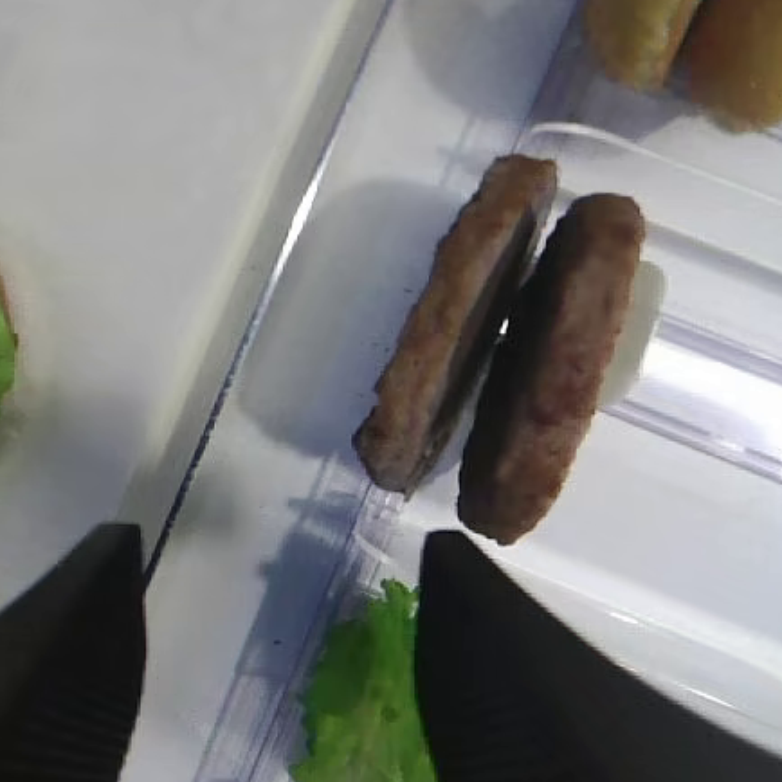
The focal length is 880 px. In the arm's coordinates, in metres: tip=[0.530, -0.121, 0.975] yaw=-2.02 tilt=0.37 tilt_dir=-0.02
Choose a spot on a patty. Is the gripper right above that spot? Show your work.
Patty: pixel (537, 397)
Spot straight below the gripper: (369, 451)
Gap right in the picture ~ 0.041 m
Gap up in the picture ~ 0.022 m
Picture right, in the arm's axes = (cos(yaw), sin(yaw)) = (cos(-2.02), sin(-2.02)) = (-0.434, -0.901)
Picture up, in the arm's axes = (-sin(yaw), cos(yaw)) = (0.901, -0.434)
Move = gap right * picture right + gap up * picture up = 0.041 * (-0.434, -0.901) + 0.022 * (0.901, -0.434) = (0.002, -0.046) m
New position = tip + move = (0.530, -0.121) + (0.002, -0.046) = (0.532, -0.167) m
Length of the move = sqrt(0.002**2 + (-0.046)**2) = 0.046 m
Lined up (within 0.02 m)? 0.046 >= 0.02, so no
